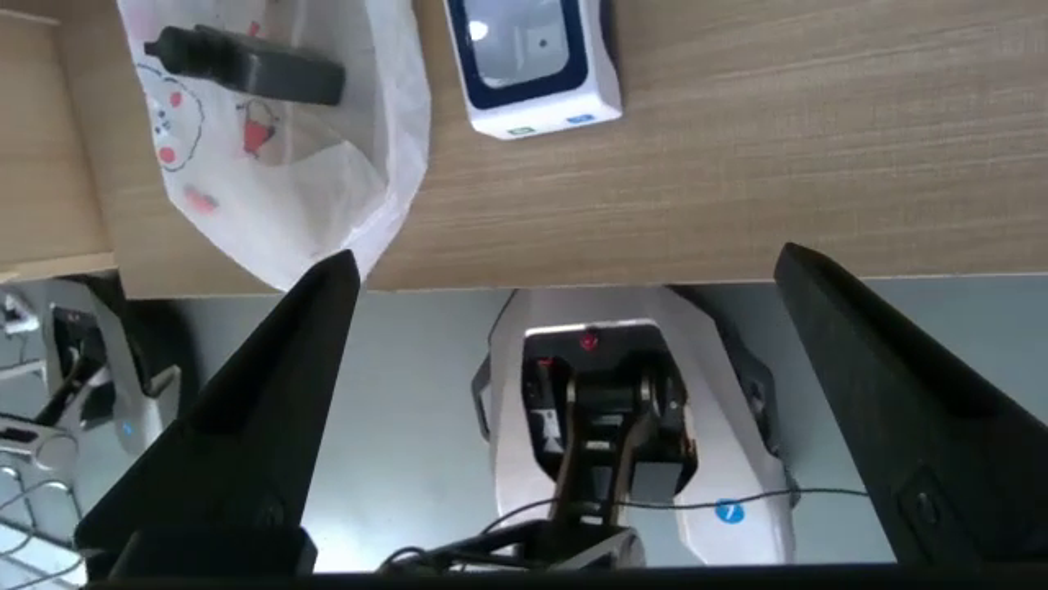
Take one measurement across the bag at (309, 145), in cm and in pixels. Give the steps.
Real size ≈ 21.3 cm
Opposite edges: (154, 145), (428, 145)
Size in the image = 428 − 154 = 274 px
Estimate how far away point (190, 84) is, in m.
0.42
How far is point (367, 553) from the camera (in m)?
1.72
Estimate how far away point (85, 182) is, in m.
0.66
